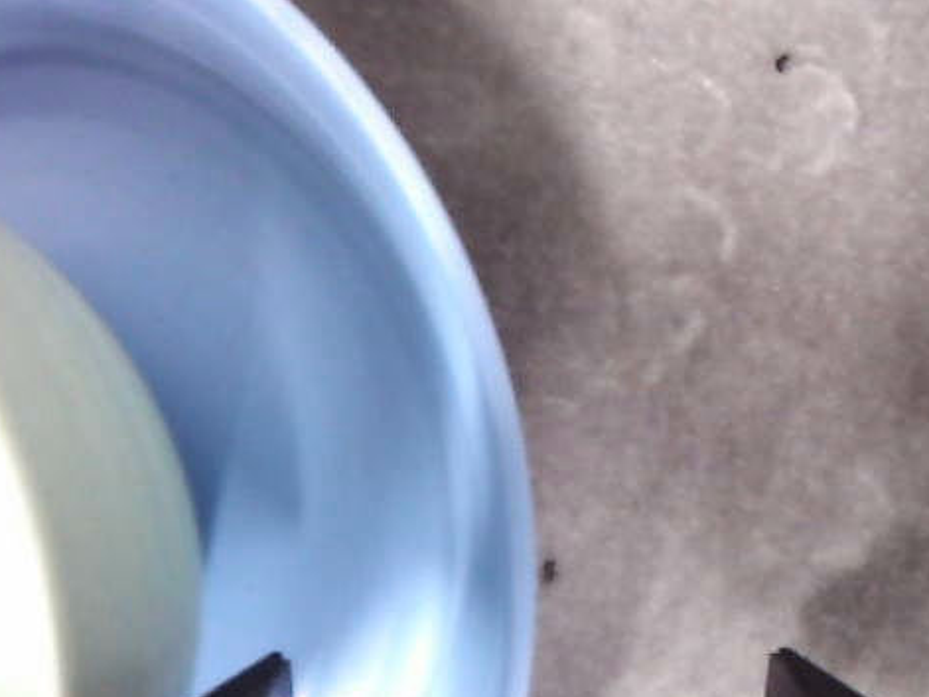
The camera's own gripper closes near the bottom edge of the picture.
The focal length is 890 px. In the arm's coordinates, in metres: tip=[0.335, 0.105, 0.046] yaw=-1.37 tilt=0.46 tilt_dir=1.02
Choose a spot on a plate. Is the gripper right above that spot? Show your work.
Plate: at (192, 154)
Going straight down, the gripper lands at: (533, 680)
Offset right in the picture ≈ -0.066 m
Offset up in the picture ≈ 0.080 m
Picture right, in the arm's axes = (cos(yaw), sin(yaw)) = (cos(-1.37), sin(-1.37)) = (0.199, -0.980)
Picture up, in the arm's axes = (-sin(yaw), cos(yaw)) = (0.980, 0.199)
Move = offset right * picture right + offset up * picture up = -0.066 * (0.199, -0.980) + 0.080 * (0.980, 0.199) = (0.065, 0.081) m
New position = tip + move = (0.335, 0.105) + (0.065, 0.081) = (0.400, 0.186) m
Distance to move = sqrt(0.065^2 + 0.081^2) = 0.104 m
Lined up (within 0.02 m)? 0.104 >= 0.02, so no
